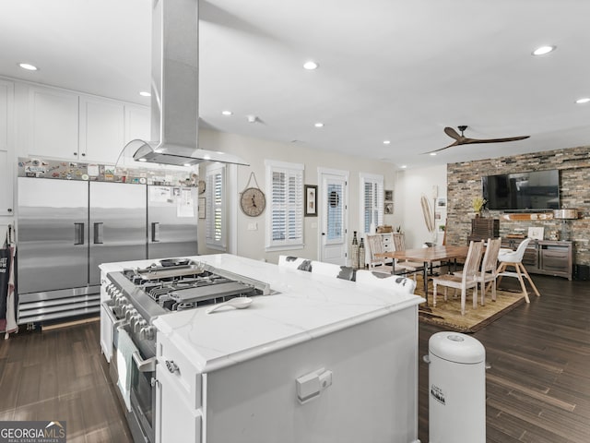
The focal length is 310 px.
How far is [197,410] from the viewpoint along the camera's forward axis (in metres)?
0.91

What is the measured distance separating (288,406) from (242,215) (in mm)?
4365

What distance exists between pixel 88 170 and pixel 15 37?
4.45 ft

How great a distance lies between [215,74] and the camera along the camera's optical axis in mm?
3076

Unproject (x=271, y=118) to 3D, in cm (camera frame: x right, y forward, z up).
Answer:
(-33, 441, 144)

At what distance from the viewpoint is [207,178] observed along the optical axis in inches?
215

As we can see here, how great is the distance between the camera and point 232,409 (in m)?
0.93

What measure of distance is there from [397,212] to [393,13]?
6.79 metres

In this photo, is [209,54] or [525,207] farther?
[525,207]

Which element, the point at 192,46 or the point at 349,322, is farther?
the point at 192,46

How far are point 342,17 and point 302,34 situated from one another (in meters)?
0.34

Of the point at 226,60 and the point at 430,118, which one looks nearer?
the point at 226,60

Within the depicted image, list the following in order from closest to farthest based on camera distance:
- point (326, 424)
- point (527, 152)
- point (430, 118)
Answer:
point (326, 424) < point (430, 118) < point (527, 152)

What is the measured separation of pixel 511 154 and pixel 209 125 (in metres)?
6.25

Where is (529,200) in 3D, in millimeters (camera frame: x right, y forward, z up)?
(4900, 6559, 433)

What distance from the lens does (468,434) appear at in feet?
4.96

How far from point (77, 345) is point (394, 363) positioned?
2.98 m

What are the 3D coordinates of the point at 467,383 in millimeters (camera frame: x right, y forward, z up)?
(828, 1505, -775)

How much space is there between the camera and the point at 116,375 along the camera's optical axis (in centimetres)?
193

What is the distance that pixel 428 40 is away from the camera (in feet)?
8.11

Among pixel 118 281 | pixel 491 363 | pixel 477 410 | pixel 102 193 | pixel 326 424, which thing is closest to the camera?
pixel 326 424

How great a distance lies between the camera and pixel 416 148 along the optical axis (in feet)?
20.3

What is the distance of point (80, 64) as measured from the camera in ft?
9.48
